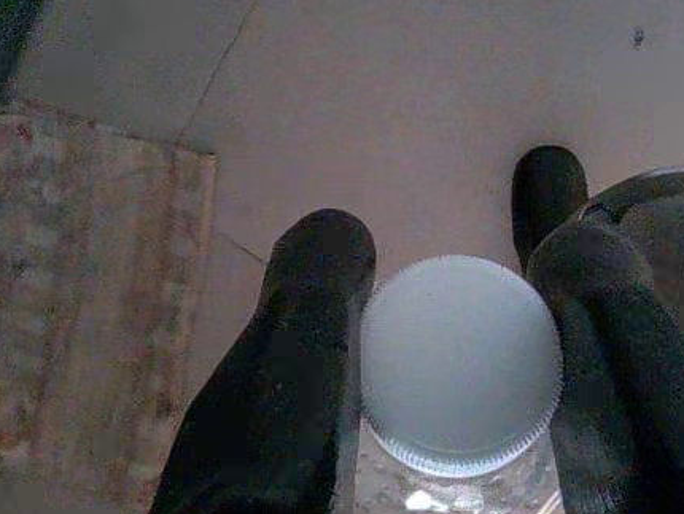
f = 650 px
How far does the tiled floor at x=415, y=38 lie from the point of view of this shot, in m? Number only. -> 0.597
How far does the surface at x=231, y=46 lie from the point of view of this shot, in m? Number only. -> 0.633
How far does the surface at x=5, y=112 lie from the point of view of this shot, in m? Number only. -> 0.678
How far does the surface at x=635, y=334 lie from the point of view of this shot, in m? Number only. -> 0.073
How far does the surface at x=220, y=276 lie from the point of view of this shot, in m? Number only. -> 0.680
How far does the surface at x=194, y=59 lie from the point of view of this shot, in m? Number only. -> 0.642
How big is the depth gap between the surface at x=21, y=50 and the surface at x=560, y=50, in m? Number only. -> 0.089
